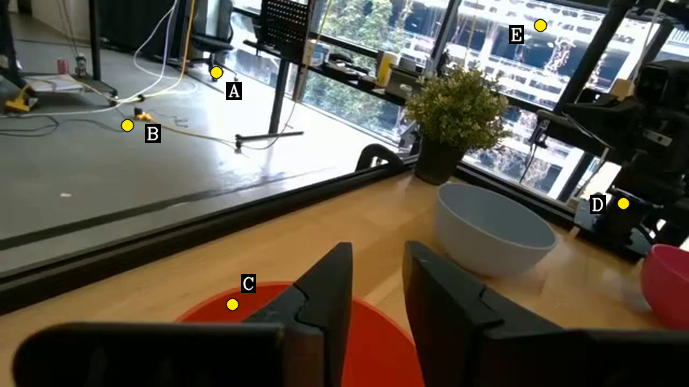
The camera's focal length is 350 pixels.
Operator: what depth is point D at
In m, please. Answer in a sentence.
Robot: The estimated depth of point D from the camera is 0.59 metres.
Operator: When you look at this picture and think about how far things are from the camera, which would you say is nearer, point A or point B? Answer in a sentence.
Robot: Between point A and point B, the one more in the foreground is point B.
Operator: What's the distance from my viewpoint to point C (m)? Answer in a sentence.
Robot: Seen from the camera, point C lies at a depth of 0.20 metres.
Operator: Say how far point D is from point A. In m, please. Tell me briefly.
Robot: Point D and point A are 4.88 metres apart.
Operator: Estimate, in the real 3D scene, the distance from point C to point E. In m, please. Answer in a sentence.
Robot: A string stretched from point C to point E would measure 3.14 metres.
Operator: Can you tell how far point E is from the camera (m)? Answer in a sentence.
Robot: Seen from the camera, point E lies at a depth of 2.59 metres.
